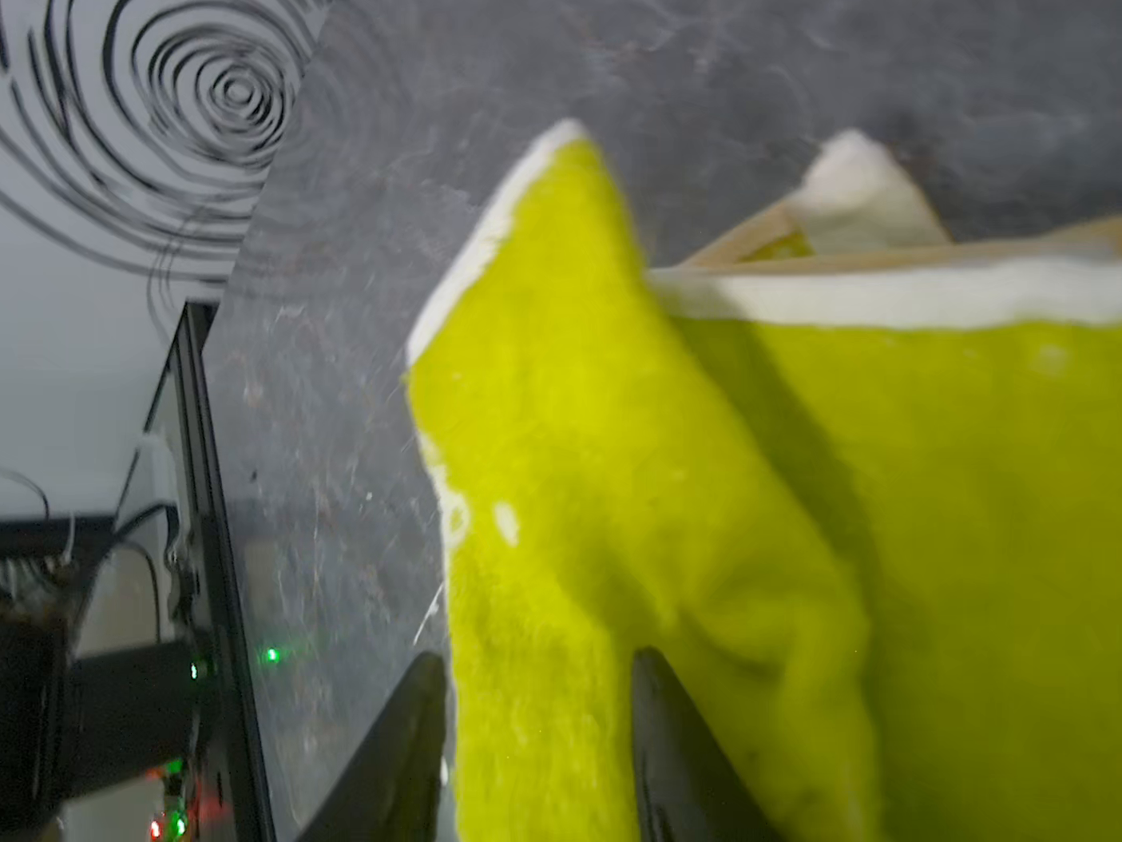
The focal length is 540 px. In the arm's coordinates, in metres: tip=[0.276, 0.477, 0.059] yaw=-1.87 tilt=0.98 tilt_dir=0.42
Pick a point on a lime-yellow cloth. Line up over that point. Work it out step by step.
Lime-yellow cloth: pixel (913, 534)
Going straight down, the gripper lands at: (581, 656)
Gap right in the image ≈ 0.051 m
Gap up in the image ≈ 0.023 m
Image right, in the arm's axes = (cos(yaw), sin(yaw)) = (cos(-1.87), sin(-1.87)) = (-0.295, -0.956)
Image up, in the arm's axes = (-sin(yaw), cos(yaw)) = (0.956, -0.295)
Move = gap right × image right + gap up × image up = 0.051 × (-0.295, -0.956) + 0.023 × (0.956, -0.295) = (0.007, -0.056) m
New position = tip + move = (0.276, 0.477) + (0.007, -0.056) = (0.283, 0.421) m
Distance to move = √(0.007² + (-0.056)²) = 0.056 m
Lined up to begin with (within 0.02 m)? 0.056 ≥ 0.02, so no
